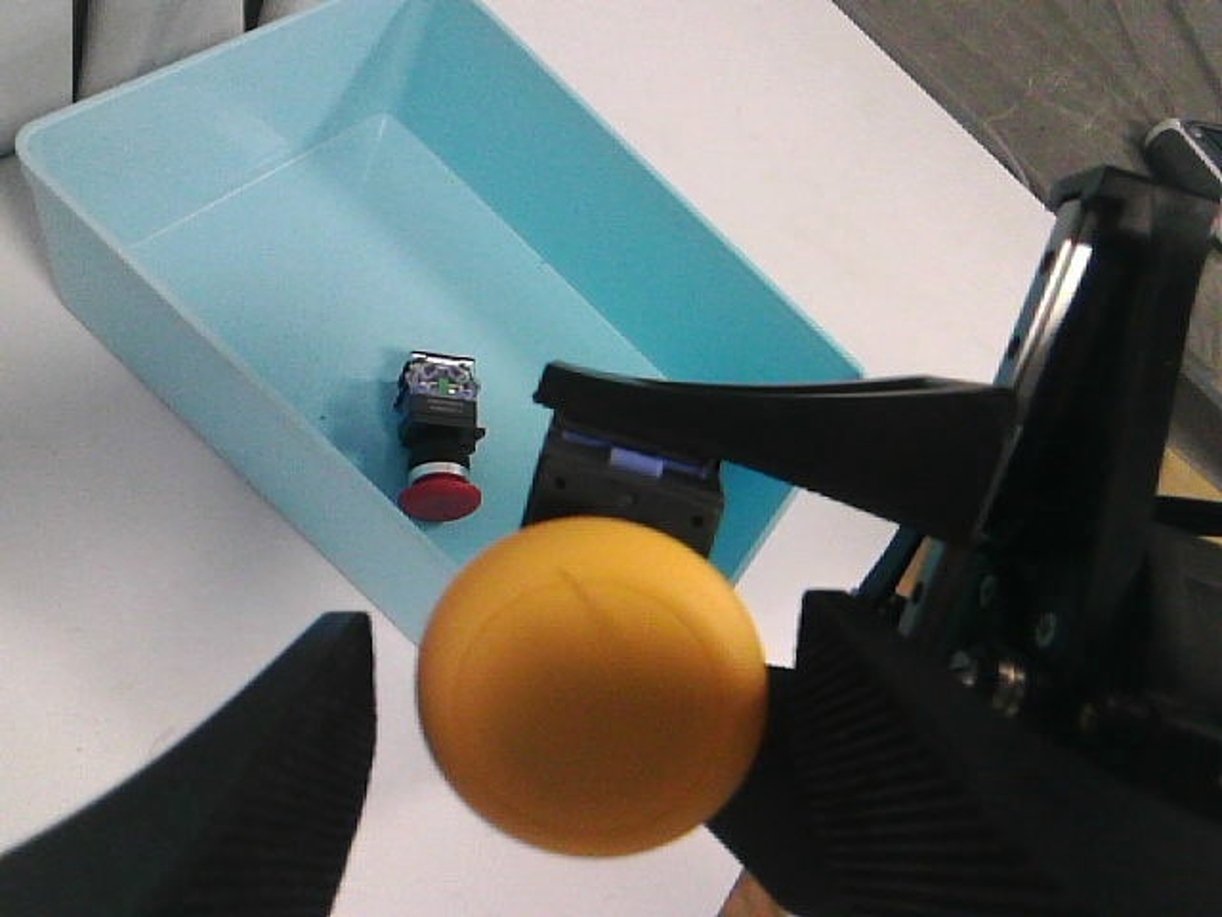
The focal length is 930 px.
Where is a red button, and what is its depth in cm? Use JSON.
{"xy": [440, 497], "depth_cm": 43.1}
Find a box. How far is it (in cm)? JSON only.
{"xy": [363, 182], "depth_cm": 52.4}
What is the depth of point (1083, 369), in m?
0.145
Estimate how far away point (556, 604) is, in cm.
9.5
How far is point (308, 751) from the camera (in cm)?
9.7
